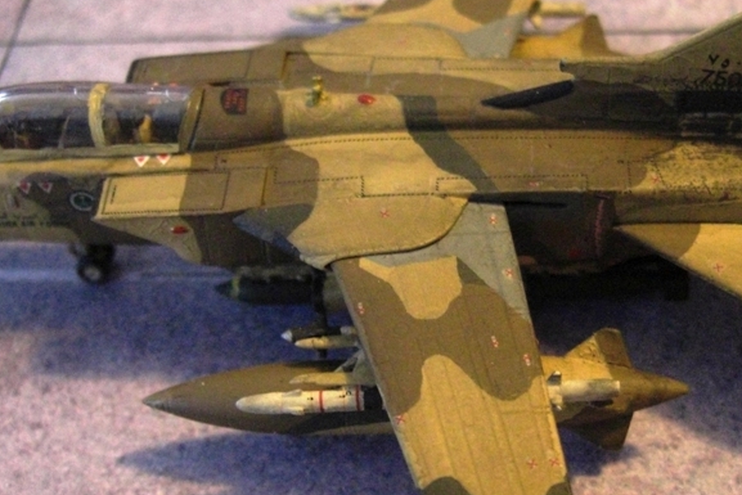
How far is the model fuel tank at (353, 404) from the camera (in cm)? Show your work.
Edges: (151, 394), (685, 394)
Physical size ≈ 8.5 cm
Size in pixels = 685 - 151 = 534 px
Focal length ≈ 1440 px
Depth = focal length · physical size / size in pixels = 1440 · 8.5 / 534 = 22.9 cm
